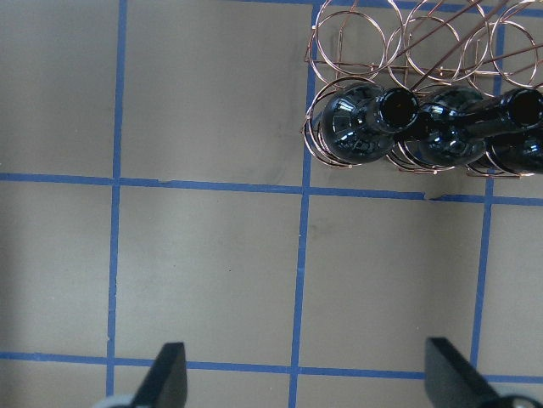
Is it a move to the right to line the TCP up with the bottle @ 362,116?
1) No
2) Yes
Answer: 2)
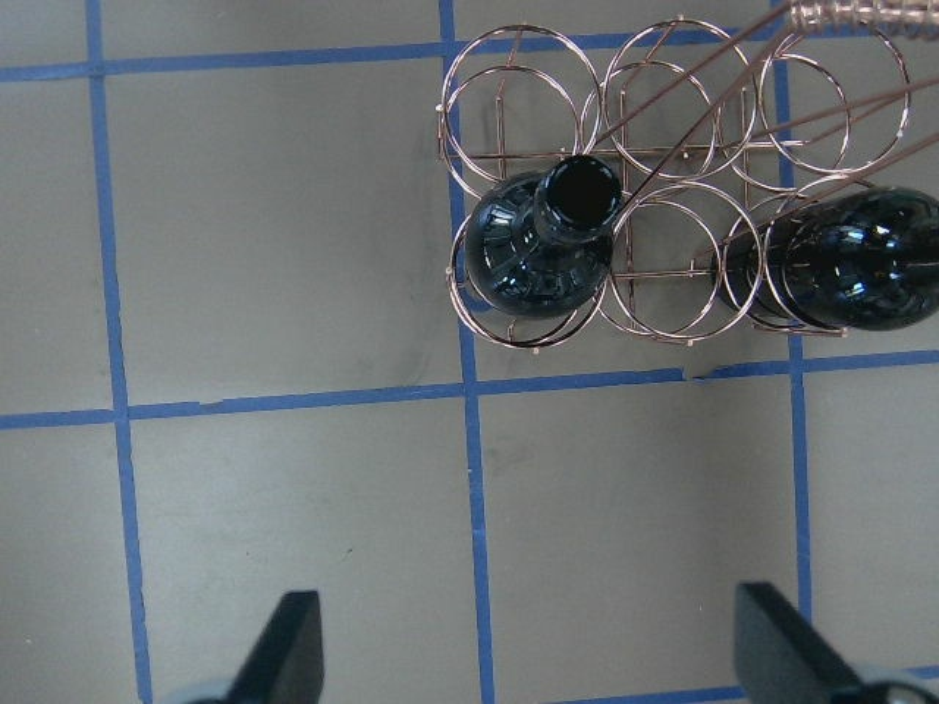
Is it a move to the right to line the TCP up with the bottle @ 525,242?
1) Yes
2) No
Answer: 1)
